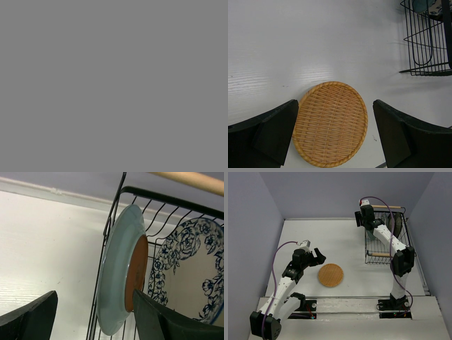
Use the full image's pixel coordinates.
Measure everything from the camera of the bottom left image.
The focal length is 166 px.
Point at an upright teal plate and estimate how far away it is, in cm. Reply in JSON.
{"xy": [118, 266], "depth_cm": 21.0}
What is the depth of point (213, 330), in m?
0.04
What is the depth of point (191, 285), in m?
0.27
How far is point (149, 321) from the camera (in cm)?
10.3
